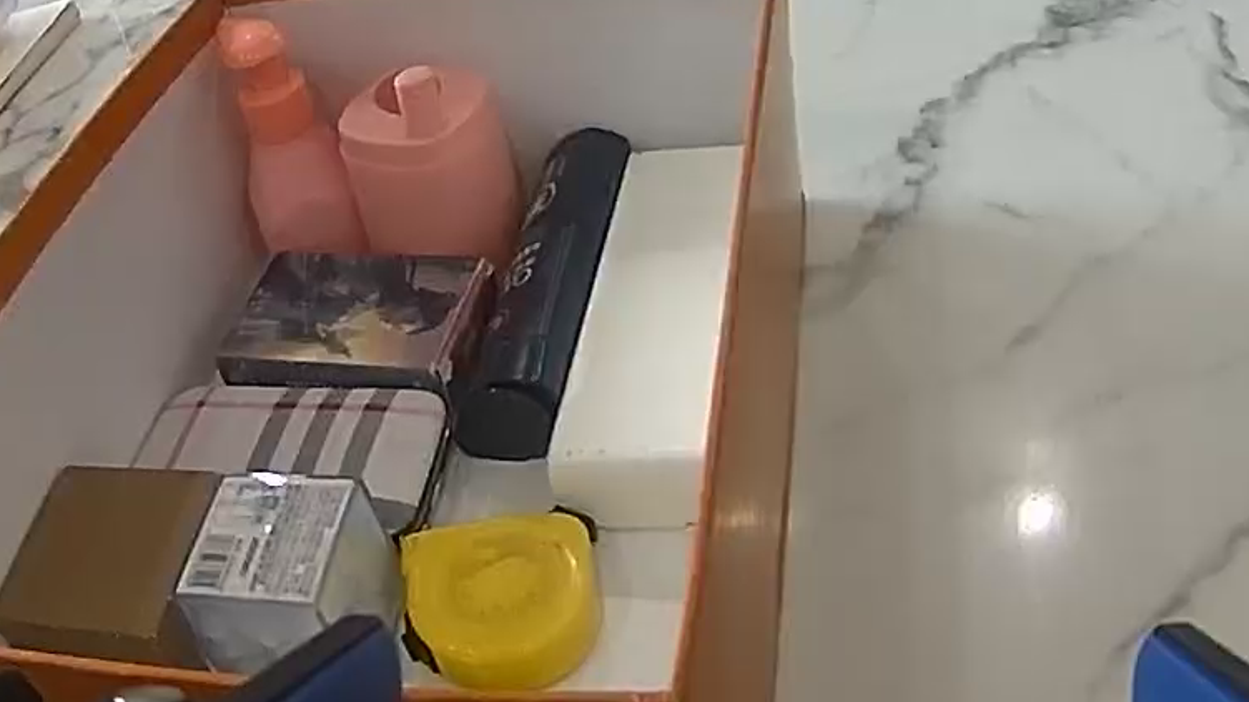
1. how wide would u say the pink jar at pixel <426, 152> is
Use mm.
56 mm
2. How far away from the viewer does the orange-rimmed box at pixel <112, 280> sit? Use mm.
349 mm
